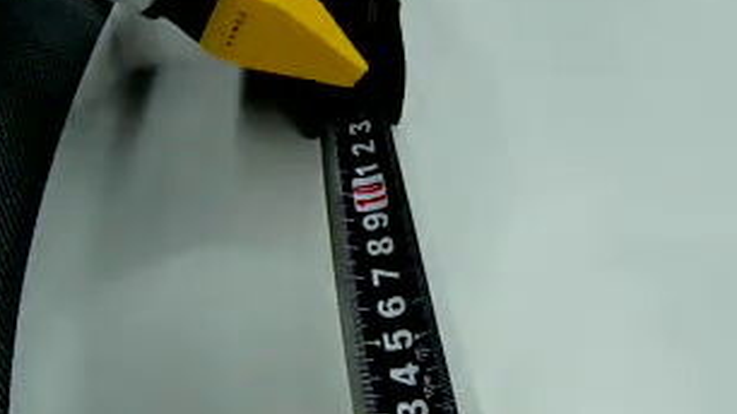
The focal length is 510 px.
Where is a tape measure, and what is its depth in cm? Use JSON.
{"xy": [408, 405], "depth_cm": 11.6}
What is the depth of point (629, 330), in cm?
14.6
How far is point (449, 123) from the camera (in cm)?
18.7
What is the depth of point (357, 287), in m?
0.131
